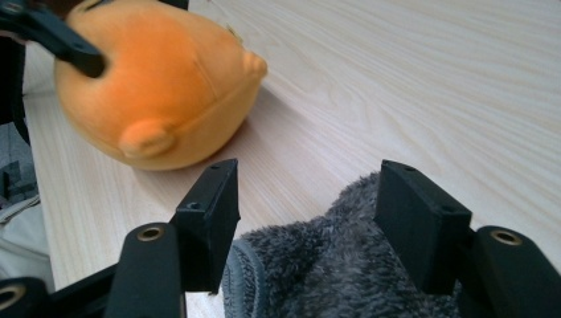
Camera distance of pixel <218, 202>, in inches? 3.1 inches
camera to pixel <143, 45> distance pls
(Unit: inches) 6.6 inches
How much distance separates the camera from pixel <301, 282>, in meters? 0.133 meters
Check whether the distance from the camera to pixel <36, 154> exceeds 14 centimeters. yes
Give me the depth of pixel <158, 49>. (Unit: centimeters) 16.8 centimeters
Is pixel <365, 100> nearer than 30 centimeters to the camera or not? yes
